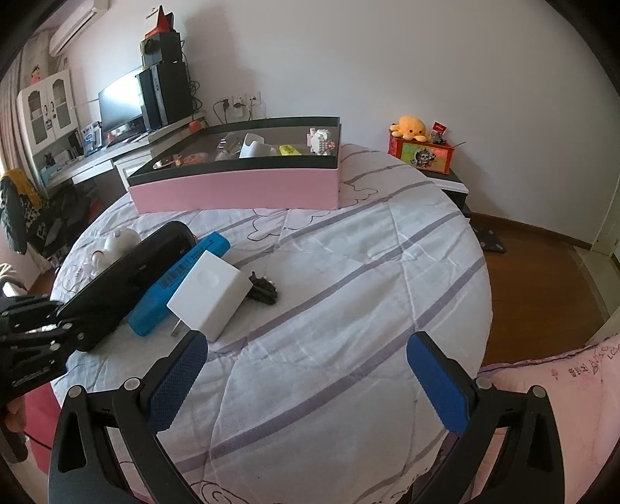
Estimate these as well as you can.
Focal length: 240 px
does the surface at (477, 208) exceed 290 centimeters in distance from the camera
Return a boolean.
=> False
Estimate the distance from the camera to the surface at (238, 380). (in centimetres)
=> 12.0
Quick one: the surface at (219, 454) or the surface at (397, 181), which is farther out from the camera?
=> surface at (397, 181)
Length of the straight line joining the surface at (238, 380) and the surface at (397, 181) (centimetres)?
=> 28.7
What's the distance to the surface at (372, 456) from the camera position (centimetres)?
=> 8.6
